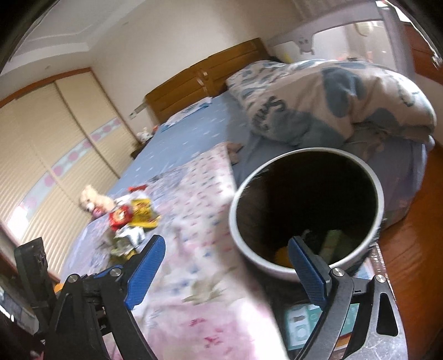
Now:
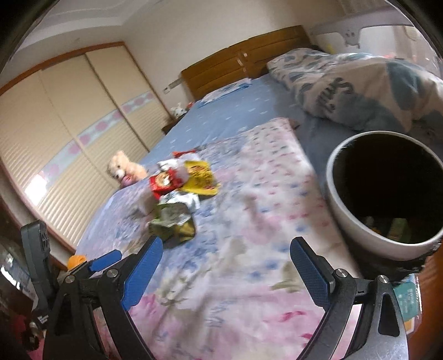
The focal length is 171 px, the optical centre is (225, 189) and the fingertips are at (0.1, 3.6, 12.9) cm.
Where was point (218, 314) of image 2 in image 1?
[153, 319]
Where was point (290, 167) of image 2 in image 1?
[211, 198]
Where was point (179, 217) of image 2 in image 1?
[126, 247]
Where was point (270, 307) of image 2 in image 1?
[183, 314]
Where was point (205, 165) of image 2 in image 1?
[148, 202]
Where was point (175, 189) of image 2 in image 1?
[126, 223]
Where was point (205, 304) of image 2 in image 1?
[146, 312]
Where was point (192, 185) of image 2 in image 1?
[137, 220]
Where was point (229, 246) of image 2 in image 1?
[161, 269]
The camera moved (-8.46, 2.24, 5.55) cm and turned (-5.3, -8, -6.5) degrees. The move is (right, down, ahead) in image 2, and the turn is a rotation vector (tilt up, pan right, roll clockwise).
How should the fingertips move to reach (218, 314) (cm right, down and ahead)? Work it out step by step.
In image 1: (153, 319)
Lens distortion: too large to triangulate
Estimated depth ≈ 14.1 cm
Right of the camera ≈ -0.7 cm
Down from the camera ≈ 12.8 cm
From the fingertips = (right, down, depth) − fingertips = (-0.7, 12.8, 14.1) − (0.1, 3.6, 12.9) = (-0.8, 9.2, 1.2) cm
Between the fingers? no
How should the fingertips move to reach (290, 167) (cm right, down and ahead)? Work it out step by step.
In image 1: (211, 198)
Lens distortion: too large to triangulate
Estimated depth ≈ 25.8 cm
Right of the camera ≈ 10.4 cm
Down from the camera ≈ -3.6 cm
From the fingertips = (right, down, depth) − fingertips = (10.4, -3.6, 25.8) − (0.1, 3.6, 12.9) = (10.3, -7.2, 12.9) cm
Between the fingers? no
